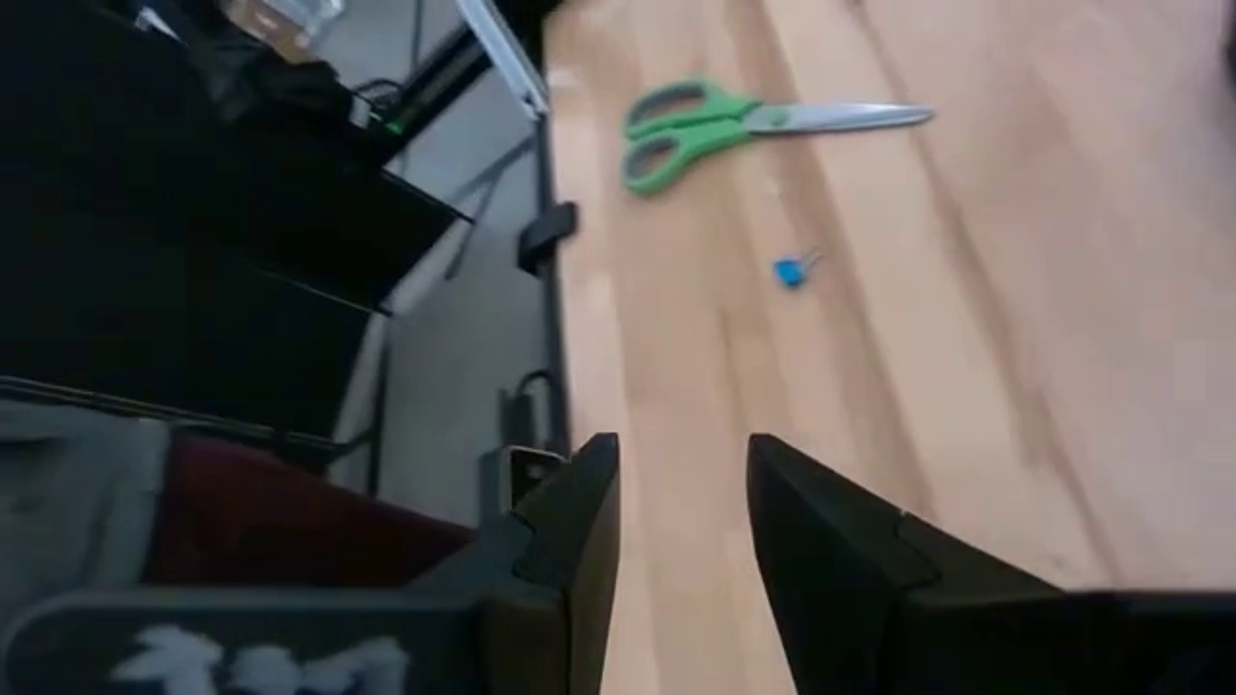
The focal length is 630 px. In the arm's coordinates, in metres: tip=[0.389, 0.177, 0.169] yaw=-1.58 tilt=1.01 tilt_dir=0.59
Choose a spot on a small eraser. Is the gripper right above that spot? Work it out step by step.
Small eraser: pixel (790, 271)
Going straight down, the gripper lands at: (966, 544)
Error right in the image ≈ -0.050 m
Error up in the image ≈ 0.132 m
Image right, in the arm's axes = (cos(yaw), sin(yaw)) = (cos(-1.58), sin(-1.58)) = (-0.009, -1.000)
Image up, in the arm's axes = (-sin(yaw), cos(yaw)) = (1.000, -0.009)
Move = error right × image right + error up × image up = -0.050 × (-0.009, -1.000) + 0.132 × (1.000, -0.009) = (0.132, 0.049) m
New position = tip + move = (0.389, 0.177) + (0.132, 0.049) = (0.521, 0.226) m
Length of the move = √(0.132² + 0.049²) = 0.141 m
Lined up (within 0.02 m)? 0.141 ≥ 0.02, so no
